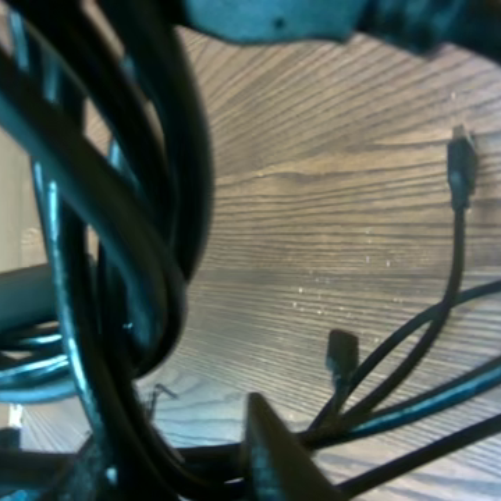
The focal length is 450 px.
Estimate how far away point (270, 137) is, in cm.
31.7
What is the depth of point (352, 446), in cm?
25.9
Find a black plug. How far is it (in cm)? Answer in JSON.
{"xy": [462, 160], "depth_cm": 20.8}
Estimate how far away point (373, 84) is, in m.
0.251
